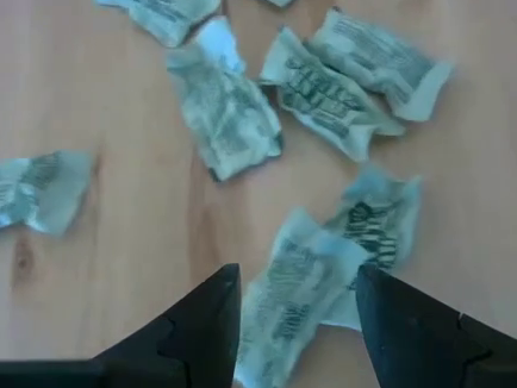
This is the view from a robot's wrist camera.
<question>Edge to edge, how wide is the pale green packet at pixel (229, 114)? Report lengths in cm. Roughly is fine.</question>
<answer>3 cm</answer>
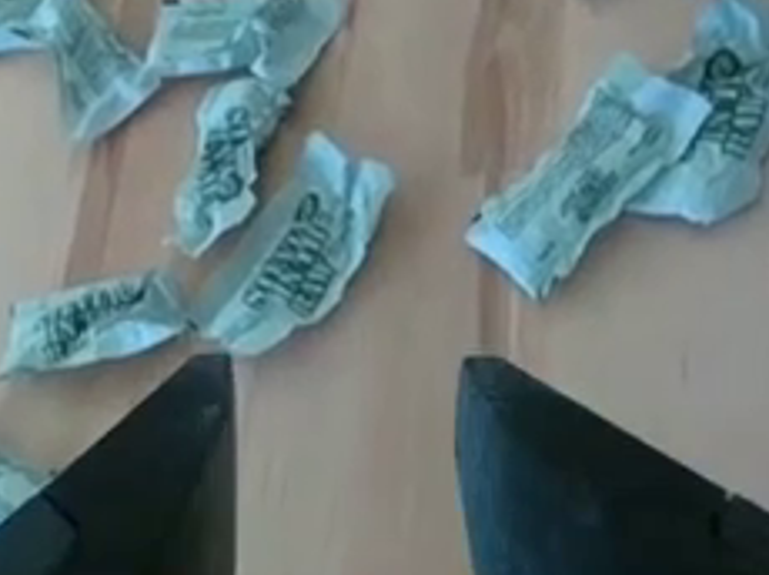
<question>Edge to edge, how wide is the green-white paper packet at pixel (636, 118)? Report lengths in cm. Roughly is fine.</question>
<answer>2 cm</answer>
